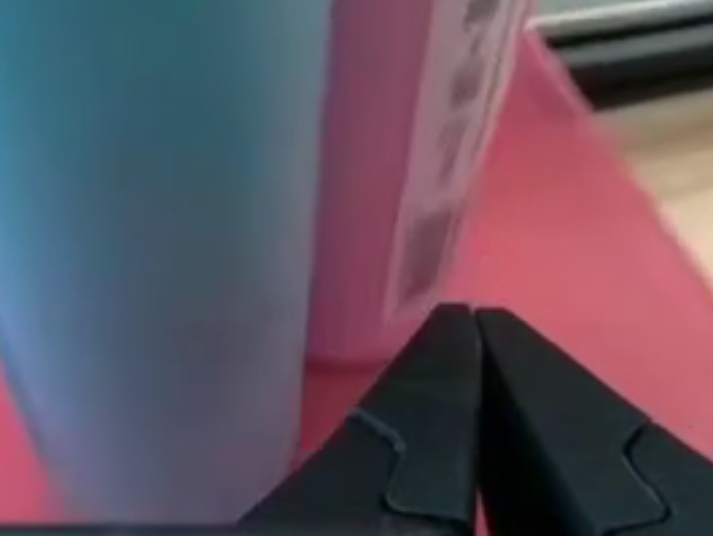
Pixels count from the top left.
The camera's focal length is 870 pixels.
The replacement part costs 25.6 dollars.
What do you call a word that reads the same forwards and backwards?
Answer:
A palindrome
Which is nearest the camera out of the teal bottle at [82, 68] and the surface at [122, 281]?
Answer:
the teal bottle at [82, 68]
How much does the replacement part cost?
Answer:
25.6 dollars
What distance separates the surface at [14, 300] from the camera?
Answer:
11.3 cm
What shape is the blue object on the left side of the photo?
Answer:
It is roughly cylindrical, narrowing a little towards the bottom.
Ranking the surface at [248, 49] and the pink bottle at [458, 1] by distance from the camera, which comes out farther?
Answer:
the pink bottle at [458, 1]
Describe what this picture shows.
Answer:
A black two-fingered gripper is close to a blurry blue container and a pink container with a pale label, both on a reddish-pink surface.
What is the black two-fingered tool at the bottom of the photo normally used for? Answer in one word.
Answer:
Gripping
